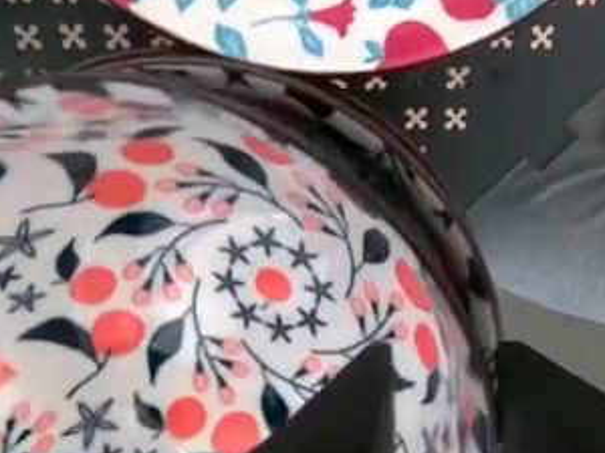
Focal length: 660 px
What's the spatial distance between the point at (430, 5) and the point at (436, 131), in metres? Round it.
About 0.08 m.
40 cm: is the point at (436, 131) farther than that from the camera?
Nope.
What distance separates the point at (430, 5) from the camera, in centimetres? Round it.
About 11 cm.
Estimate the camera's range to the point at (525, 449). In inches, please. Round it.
About 3 in.
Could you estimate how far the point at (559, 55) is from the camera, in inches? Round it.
About 7 in.
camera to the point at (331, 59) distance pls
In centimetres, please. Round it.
About 11 cm.
